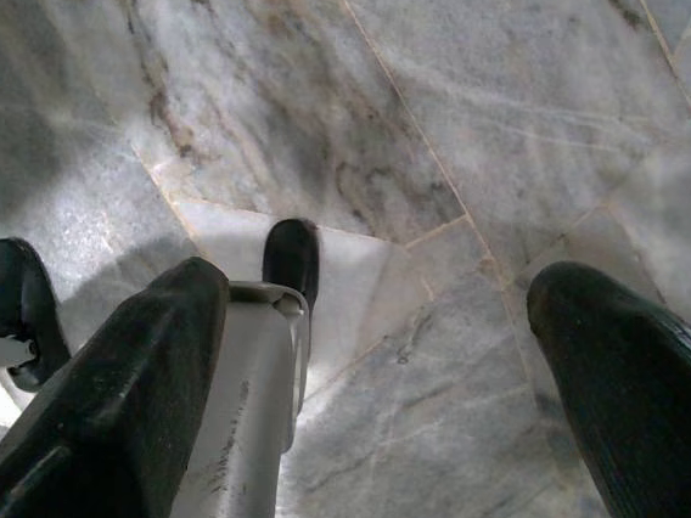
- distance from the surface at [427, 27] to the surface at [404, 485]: 60.8 cm
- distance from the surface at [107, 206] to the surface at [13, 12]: 25.0 cm
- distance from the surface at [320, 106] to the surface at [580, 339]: 57.4 cm
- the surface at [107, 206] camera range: 61.3 cm
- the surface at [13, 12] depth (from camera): 57.7 cm
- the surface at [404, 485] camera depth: 68.4 cm
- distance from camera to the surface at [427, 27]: 60.9 cm
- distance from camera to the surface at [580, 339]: 8.2 cm
